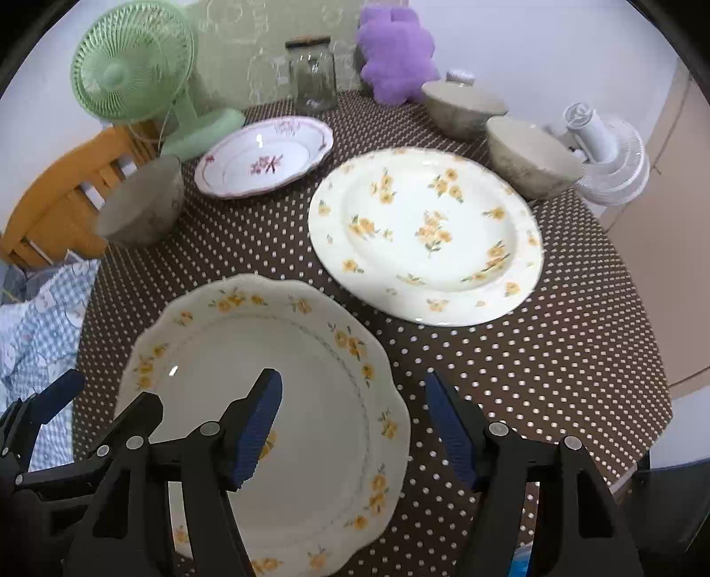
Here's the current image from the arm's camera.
Prompt: What is the depth value of the wavy plate near [311, 377]? In centimeters, please.
Response: 17.0

Prompt: Tell me the distance from the viewpoint to the big yellow flower plate near [426, 235]. In centimeters, please.
Response: 23.0

Prompt: checking depth order, the brown dotted cloth near [555, 355] or the surface at [295, 152] nearer the camera?
Response: brown dotted cloth near [555, 355]

Prompt: Depth to the pink flower plate near [266, 156], please. In centimeters, please.
Response: 30.1

Prompt: Roughly how far is the big yellow flower plate near [426, 235] from the brown dotted cloth near [555, 355] in the actual scene? In centimeters, please.
Response: 15.5

Prompt: how far away is the wavy plate near [311, 377] from the pink flower plate near [266, 156]
In centimeters, please.
Response: 28.2

Prompt: Which has the larger distance to the camera, the surface at [550, 288] or the surface at [253, 484]?
Response: surface at [550, 288]

